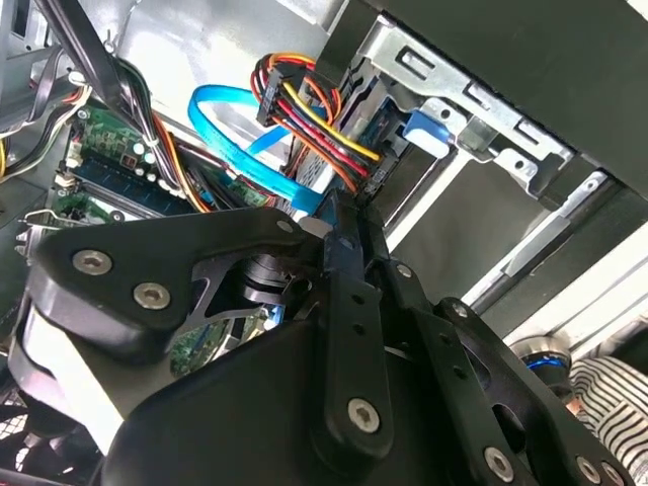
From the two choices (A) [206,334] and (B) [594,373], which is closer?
(A) [206,334]

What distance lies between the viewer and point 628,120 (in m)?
0.124

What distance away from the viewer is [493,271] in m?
0.166

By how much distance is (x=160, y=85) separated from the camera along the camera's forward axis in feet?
0.943

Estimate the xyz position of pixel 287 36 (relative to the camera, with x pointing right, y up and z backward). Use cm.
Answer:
(-2.4, 13.8, -26.9)

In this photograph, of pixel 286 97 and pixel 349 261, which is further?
pixel 286 97

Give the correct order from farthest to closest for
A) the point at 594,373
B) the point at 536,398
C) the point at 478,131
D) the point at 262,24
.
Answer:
the point at 594,373 > the point at 262,24 > the point at 478,131 > the point at 536,398

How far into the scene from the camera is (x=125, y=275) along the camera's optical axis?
0.072m

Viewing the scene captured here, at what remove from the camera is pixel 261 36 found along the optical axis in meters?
0.270

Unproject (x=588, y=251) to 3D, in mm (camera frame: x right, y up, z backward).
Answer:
(101, -4, -151)

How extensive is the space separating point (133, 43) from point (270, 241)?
246 millimetres

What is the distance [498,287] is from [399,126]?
79 mm

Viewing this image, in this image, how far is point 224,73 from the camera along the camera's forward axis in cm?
28.3

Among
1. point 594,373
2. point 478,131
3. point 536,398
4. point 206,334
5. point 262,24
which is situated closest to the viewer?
point 536,398

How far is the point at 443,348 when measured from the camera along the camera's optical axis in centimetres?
8.9

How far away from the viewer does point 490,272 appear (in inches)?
6.57

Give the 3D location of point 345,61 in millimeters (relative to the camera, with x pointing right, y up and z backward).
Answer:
(7, 54, -120)

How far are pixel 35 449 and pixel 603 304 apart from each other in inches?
20.43

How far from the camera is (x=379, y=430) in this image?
6.2cm

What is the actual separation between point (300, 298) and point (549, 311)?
385 mm

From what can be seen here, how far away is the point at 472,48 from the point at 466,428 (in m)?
0.099

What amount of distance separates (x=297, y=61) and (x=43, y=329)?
132 mm

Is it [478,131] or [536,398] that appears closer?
[536,398]
